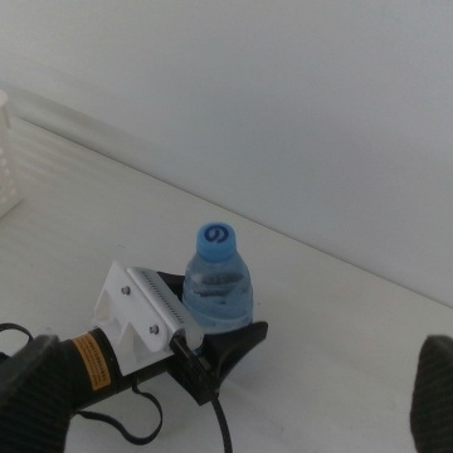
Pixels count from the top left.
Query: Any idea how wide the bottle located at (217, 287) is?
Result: 2 inches
